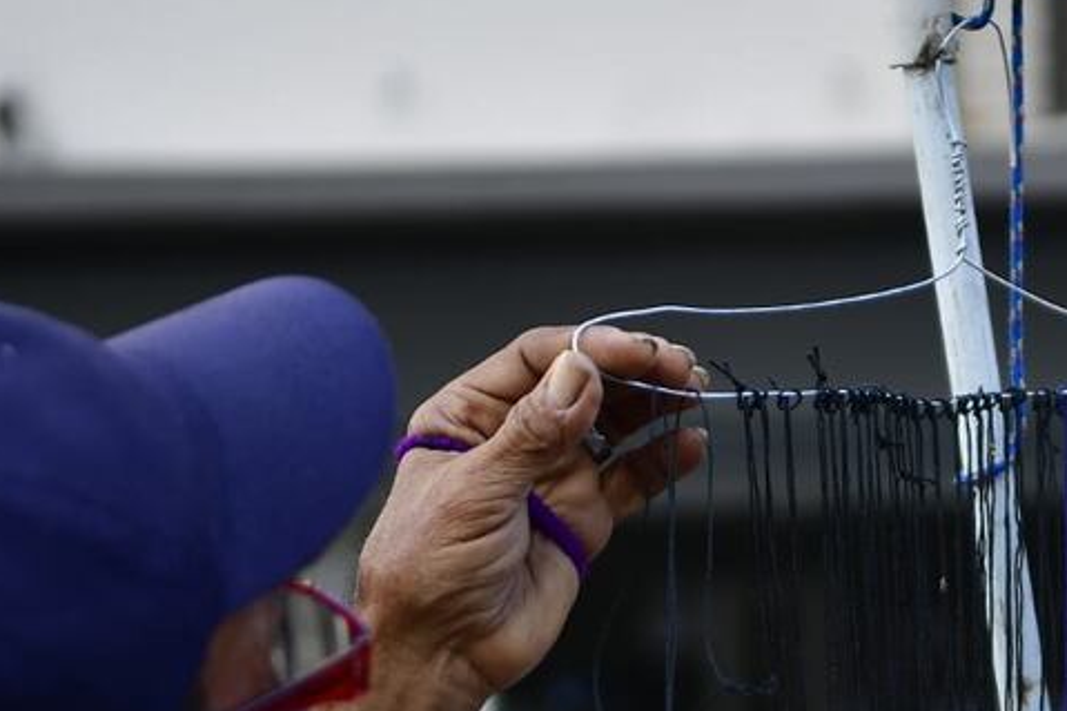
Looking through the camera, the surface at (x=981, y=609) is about 1.30 metres away.
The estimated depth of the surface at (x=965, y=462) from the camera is 1.28 metres.
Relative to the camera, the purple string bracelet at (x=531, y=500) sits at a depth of 1.32 metres.
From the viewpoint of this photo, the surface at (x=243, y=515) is 1.00 metres away.
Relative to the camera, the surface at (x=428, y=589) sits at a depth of 1.31 metres.
